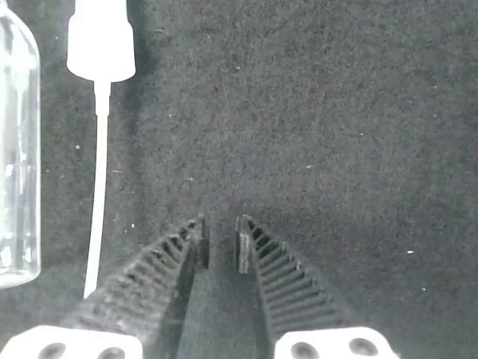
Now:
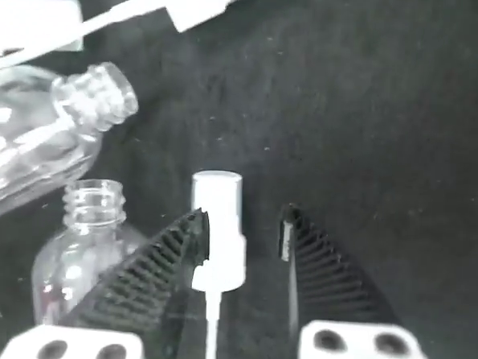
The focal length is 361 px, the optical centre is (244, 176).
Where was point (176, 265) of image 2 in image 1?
on the gripper
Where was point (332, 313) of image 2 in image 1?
on the gripper
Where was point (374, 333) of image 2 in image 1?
on the gripper
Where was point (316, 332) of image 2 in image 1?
on the gripper
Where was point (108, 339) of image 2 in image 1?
on the gripper
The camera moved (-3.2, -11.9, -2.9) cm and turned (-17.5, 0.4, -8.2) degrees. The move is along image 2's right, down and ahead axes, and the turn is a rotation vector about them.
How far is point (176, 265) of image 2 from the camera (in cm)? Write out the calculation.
Match in image 1: it moves with the camera, so can't triangulate
Depth ~ 10.5 cm
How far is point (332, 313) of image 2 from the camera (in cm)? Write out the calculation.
Match in image 1: it moves with the camera, so can't triangulate
Depth ~ 8.9 cm
